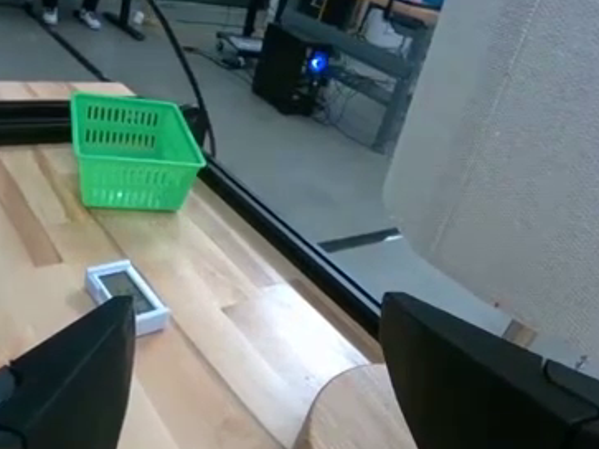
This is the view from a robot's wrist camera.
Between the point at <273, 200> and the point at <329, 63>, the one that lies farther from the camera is the point at <329, 63>.
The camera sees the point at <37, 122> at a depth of 1.7 ft.
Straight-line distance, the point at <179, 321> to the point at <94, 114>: 0.9 ft.
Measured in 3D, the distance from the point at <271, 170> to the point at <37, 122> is 7.2 ft.
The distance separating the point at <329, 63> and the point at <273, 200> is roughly 4.7 ft.
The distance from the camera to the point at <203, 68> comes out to 12.9 ft.
